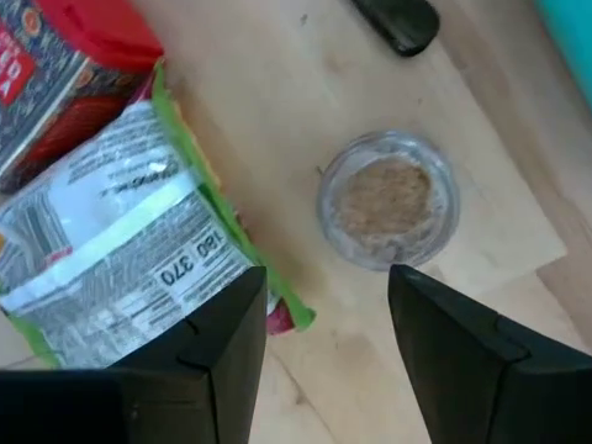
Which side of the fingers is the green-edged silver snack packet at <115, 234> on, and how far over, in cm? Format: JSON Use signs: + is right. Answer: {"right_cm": -7.6}
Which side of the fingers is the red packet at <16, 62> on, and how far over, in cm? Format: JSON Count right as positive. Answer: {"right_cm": -10.4}
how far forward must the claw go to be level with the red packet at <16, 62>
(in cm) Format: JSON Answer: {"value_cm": 4.6}
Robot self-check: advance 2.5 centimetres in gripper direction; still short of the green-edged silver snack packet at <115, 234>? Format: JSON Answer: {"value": true}
